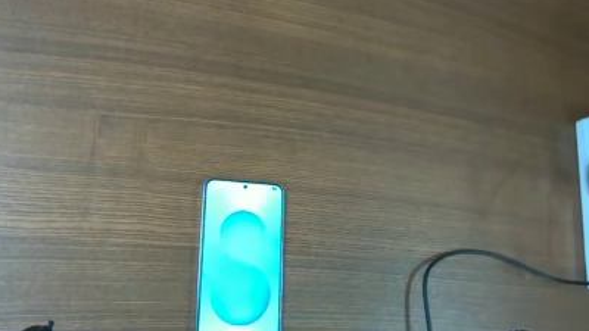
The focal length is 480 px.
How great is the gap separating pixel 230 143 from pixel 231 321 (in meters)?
0.152

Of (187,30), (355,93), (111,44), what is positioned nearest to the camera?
(111,44)

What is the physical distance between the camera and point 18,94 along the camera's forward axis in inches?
14.62

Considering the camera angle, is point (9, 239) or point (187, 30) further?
point (187, 30)

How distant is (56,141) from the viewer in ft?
1.225

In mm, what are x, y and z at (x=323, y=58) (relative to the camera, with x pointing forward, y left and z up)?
(475, -28, 105)

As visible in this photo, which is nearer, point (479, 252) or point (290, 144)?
point (290, 144)

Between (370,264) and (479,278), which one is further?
(479,278)

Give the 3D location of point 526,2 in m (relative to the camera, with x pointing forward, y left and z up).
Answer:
(0.595, -0.285, 0.201)

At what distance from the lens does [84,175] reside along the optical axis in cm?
37.5

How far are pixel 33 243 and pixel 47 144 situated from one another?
77 mm

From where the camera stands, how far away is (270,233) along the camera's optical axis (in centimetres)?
40.9

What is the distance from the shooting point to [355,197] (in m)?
0.454

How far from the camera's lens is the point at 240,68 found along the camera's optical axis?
442mm

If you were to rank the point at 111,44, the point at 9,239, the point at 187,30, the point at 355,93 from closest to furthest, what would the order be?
the point at 9,239 < the point at 111,44 < the point at 187,30 < the point at 355,93

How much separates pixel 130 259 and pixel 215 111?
146 mm

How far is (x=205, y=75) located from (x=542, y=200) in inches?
15.47

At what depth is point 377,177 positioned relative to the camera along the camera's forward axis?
467 millimetres

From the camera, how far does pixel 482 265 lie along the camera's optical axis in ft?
1.601

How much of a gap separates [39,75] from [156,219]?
0.485 ft

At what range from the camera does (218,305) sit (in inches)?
15.07

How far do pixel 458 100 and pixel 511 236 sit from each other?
157mm

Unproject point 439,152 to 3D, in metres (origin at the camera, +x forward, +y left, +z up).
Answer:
(0.500, -0.151, 0.013)
